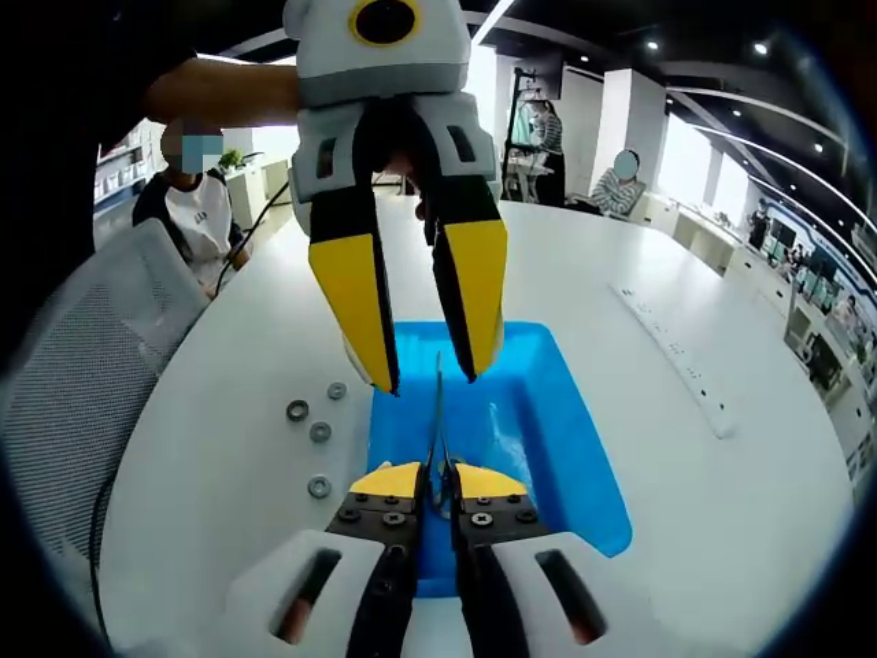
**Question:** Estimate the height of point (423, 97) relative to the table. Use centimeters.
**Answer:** 19.5 cm

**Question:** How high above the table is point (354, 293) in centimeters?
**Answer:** 13.3 cm

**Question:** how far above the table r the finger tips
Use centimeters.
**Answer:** 4.9 cm

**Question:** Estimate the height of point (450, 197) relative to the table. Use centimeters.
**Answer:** 15.5 cm

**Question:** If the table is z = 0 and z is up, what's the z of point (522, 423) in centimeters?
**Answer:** 0.0 cm

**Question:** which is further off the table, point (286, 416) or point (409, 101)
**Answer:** point (409, 101)

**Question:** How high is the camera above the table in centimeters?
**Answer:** 17.7 cm

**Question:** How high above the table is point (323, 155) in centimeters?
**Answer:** 17.0 cm

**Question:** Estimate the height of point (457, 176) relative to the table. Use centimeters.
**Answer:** 16.1 cm

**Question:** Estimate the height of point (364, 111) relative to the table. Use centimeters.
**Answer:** 18.8 cm

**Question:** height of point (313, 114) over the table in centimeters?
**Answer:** 19.0 cm

